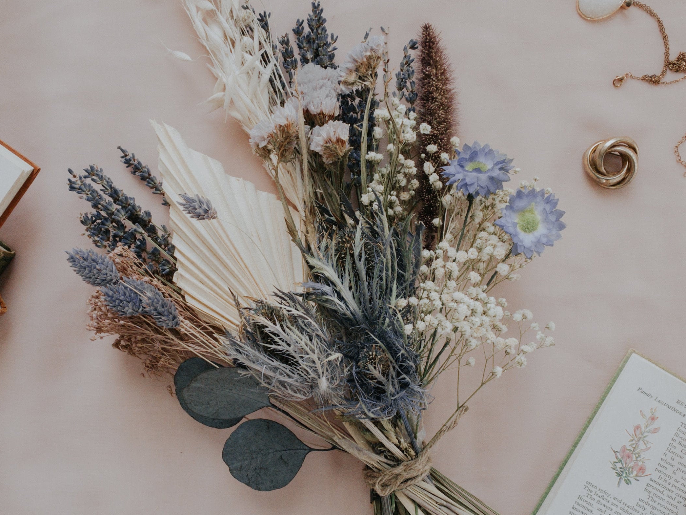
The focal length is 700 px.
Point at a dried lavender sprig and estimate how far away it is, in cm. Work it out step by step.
Pixel: (122, 221)
Edge pixels: (68, 170), (174, 271)
Span in the image = sqrt((174 - 68)^2 + (271 - 170)^2) = 146 px
True span: about 7.5 cm
Distance = focal length * true span / span in the image = 700 * 7.5 / 146 = 36.0 cm
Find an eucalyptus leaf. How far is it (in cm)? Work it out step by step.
Pixel: (264, 455)
Edge pixels: (223, 451), (304, 459)
Span in the image = sqrt((304 - 223)^2 + (459 - 451)^2) = 81 px
True span: about 4.0 cm
Distance = focal length * true span / span in the image = 700 * 4.0 / 81 = 34.6 cm
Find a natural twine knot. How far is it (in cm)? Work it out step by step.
Pixel: (398, 474)
Edge pixels: (369, 485), (431, 462)
Span in the image = sqrt((431 - 369)^2 + (485 - 462)^2) = 66 px
True span: about 3.2 cm
Distance = focal length * true span / span in the image = 700 * 3.2 / 66 = 33.9 cm
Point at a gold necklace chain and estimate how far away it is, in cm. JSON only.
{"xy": [674, 69], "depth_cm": 38.0}
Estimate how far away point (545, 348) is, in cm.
38.3
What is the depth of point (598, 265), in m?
0.381
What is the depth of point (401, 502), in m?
0.357
